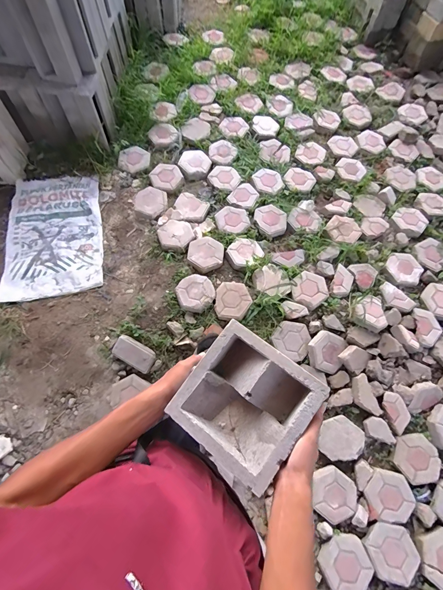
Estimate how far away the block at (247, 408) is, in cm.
50.0
